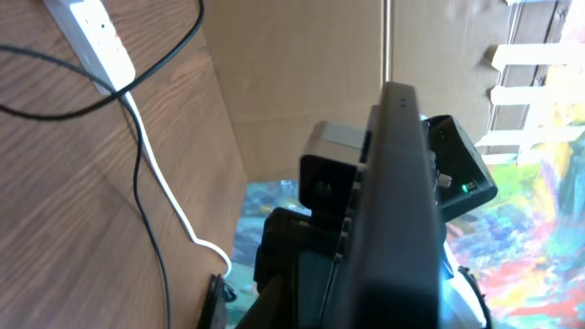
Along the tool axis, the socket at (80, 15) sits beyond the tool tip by 12.2 inches.
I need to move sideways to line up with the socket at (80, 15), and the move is 9.9 inches to the left.
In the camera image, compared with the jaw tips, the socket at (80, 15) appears higher.
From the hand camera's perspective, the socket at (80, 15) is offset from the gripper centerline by 3.1 inches up.
